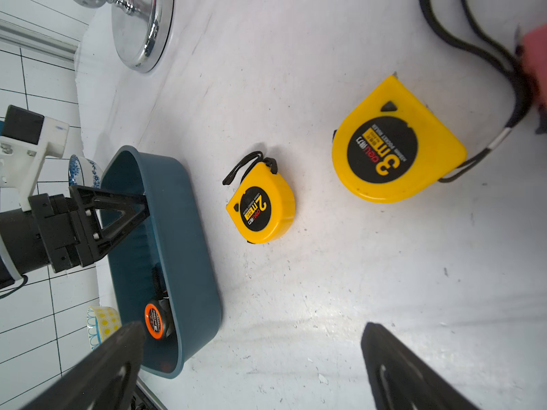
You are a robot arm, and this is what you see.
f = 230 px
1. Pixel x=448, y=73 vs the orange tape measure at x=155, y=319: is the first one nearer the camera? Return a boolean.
True
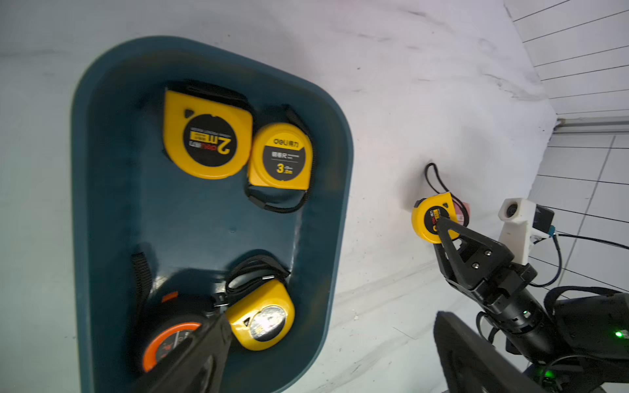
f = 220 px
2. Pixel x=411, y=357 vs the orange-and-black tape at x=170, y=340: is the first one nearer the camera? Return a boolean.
False
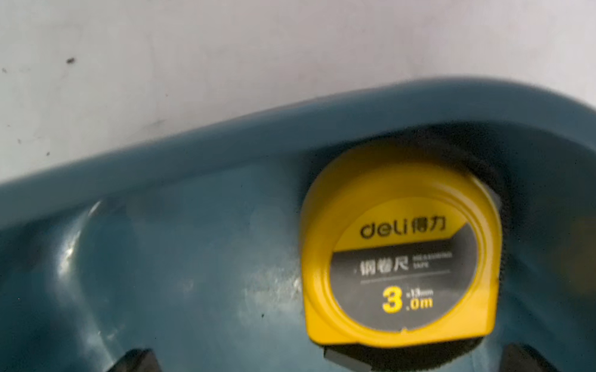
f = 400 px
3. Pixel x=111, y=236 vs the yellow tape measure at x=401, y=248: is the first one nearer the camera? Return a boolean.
False
